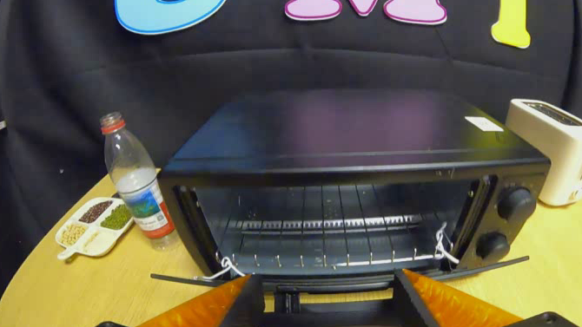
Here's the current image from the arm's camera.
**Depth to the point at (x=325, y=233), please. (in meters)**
0.335 m

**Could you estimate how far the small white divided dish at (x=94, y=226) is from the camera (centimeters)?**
42.0 cm

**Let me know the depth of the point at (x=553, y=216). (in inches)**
12.7 in

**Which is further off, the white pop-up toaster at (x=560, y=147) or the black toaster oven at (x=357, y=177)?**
the white pop-up toaster

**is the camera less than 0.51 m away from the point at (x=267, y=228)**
yes

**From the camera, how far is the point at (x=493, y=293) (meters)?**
0.239 m

